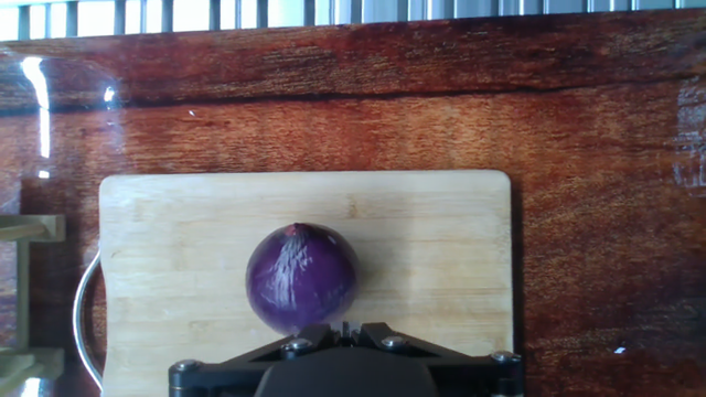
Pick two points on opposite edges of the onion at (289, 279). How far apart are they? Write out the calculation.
Actual size: about 8.2 cm
Edges: (247, 294), (356, 257)
Size in the image = sqrt((356 - 247)^2 + (294 - 257)^2) = 115 px
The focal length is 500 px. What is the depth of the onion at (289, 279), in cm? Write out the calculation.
Depth = focal length * actual size / size in the image = 500 * 8.2 / 115 = 35.7 cm
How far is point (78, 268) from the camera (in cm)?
42.1
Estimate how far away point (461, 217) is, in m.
0.413
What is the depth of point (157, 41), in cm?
42.4
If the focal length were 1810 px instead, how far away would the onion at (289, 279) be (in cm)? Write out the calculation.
Depth = focal length * actual size / size in the image = 1810 * 8.2 / 115 = 129.1 cm
